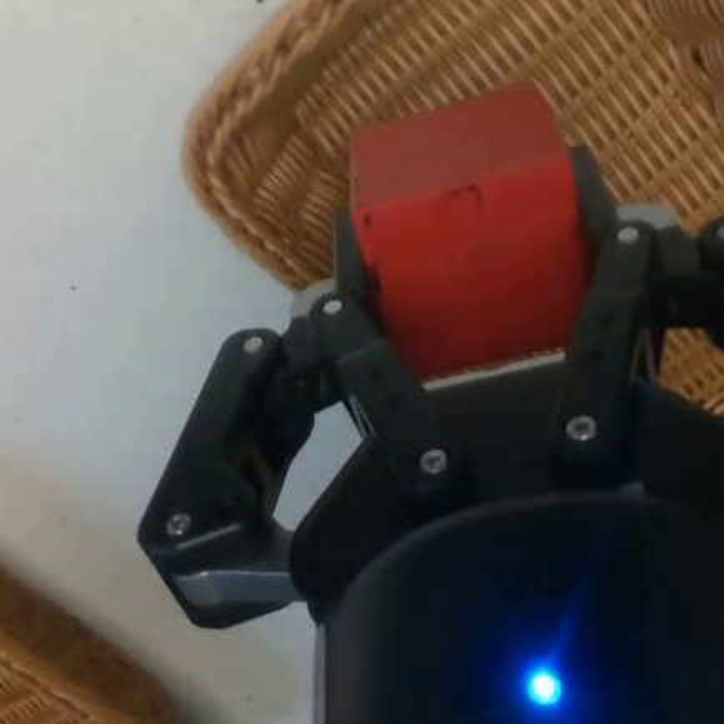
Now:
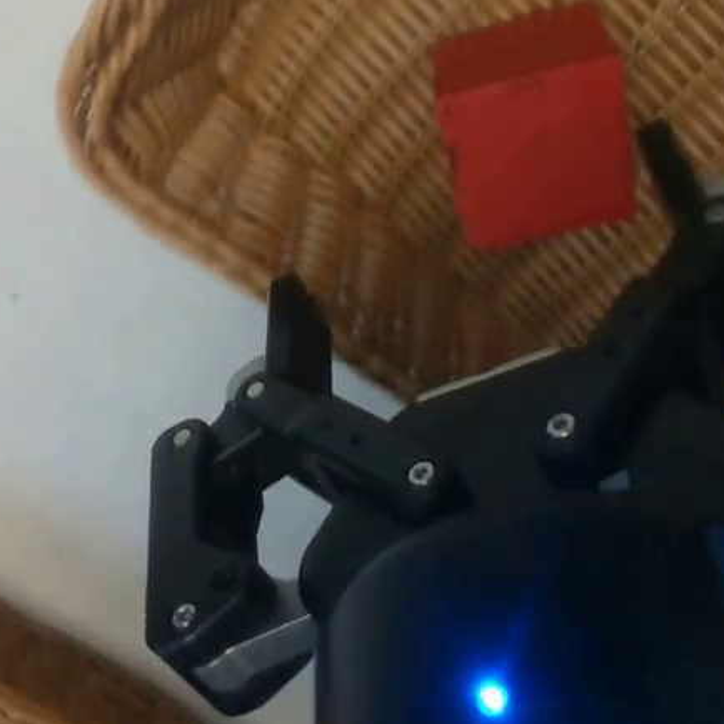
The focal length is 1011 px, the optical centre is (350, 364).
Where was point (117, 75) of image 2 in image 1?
[240, 118]
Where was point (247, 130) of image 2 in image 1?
[311, 167]
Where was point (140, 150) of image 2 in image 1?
[239, 177]
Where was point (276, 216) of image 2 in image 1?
[332, 240]
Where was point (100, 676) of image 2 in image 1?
[85, 644]
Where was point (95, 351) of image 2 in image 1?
[136, 343]
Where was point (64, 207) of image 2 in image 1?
[133, 216]
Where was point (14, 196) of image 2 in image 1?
[91, 202]
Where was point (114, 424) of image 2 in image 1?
[139, 410]
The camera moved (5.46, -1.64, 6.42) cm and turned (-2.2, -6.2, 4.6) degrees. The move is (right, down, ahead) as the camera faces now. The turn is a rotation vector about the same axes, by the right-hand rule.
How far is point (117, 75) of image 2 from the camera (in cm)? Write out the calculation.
Same point in image 1: (240, 118)
Lens distortion: small
Without the rotation = (240, 118) rotated by (2.2, 6.2, -4.6) degrees = (328, 84)
Disparity in x = 328 - 117 = 211 px
Pixels from centre = 328 - 350 = -22 px
Depth = (focal length * move right - pixels from centre * move ahead) / disparity = (1011 * 5.46 - (-22) * 6.42) / 211 = (5520.06 - (-141.24)) / 211 = 5661.3 / 211 = 26.8 cm
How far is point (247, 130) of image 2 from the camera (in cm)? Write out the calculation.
Same point in image 1: (311, 167)
Lens distortion: small
Without the rotation = (311, 167) rotated by (2.2, 6.2, -4.6) degrees = (403, 126)
Disparity in x = 403 - 247 = 156 px
Pixels from centre = 403 - 350 = 53 px
Depth = (focal length * move right - pixels from centre * move ahead) / disparity = (1011 * 5.46 - 53 * 6.42) / 156 = (5520.06 - 340.26) / 156 = 5179.8 / 156 = 33.2 cm
